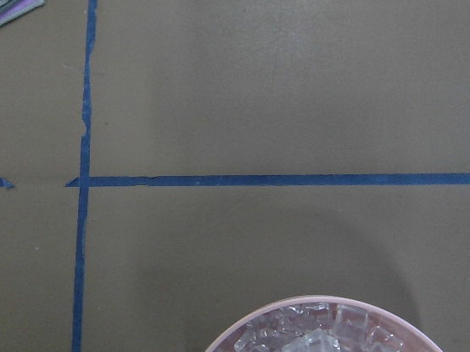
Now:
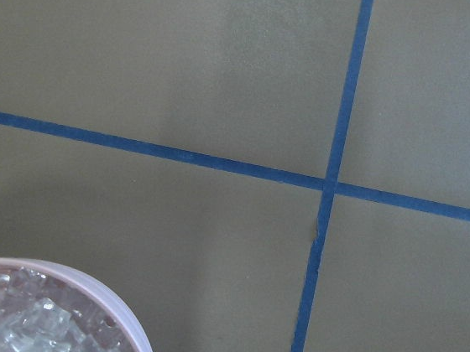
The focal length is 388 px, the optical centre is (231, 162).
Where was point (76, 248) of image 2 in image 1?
[303, 281]
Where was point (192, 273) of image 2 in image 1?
[415, 284]
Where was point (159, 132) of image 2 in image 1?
[352, 163]
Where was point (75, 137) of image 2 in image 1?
[278, 183]
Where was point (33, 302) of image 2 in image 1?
[304, 334]
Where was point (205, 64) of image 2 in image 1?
[377, 93]
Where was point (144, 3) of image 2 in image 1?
[309, 54]
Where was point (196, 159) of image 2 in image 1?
[392, 180]
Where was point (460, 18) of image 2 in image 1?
out of view
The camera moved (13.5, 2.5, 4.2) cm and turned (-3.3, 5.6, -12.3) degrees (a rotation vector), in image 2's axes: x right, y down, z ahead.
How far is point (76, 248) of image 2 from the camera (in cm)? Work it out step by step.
Same point in image 1: (303, 281)
Lens distortion: small
With the camera's turn undone = (303, 281) rotated by (3.3, -5.6, 12.3) degrees = (240, 264)
Parallax in x = 240 - 76 = 164 px
Pixels from centre = 240 - 231 = 9 px
Depth = (focal length * move right - pixels from centre * move ahead) / parallax = (388 * 13.5 - 9 * 4.2) / 164 = (5238 - 37.8) / 164 = 5200.2 / 164 = 31.7 cm
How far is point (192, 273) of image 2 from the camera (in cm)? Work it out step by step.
Same point in image 1: (415, 284)
Lens distortion: small
With the camera's turn undone = (415, 284) rotated by (3.3, -5.6, 12.3) degrees = (342, 286)
Parallax in x = 342 - 192 = 150 px
Pixels from centre = 342 - 231 = 111 px
Depth = (focal length * move right - pixels from centre * move ahead) / parallax = (388 * 13.5 - 111 * 4.2) / 150 = (5238 - 466.2) / 150 = 4771.8 / 150 = 31.8 cm
